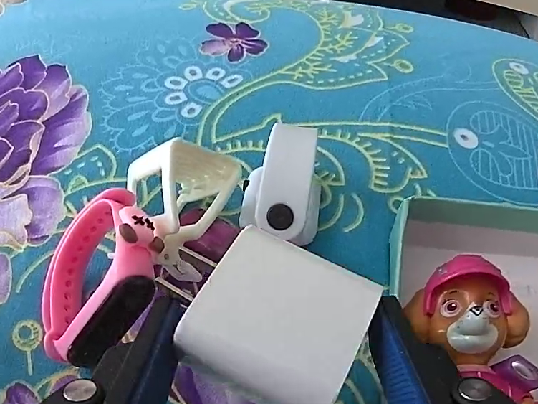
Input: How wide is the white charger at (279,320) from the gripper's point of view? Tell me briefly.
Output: The real width of the white charger at (279,320) is roughly 4.2 cm.
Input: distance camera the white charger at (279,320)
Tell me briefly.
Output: In camera coordinates, the white charger at (279,320) has a depth of 10.5 cm.
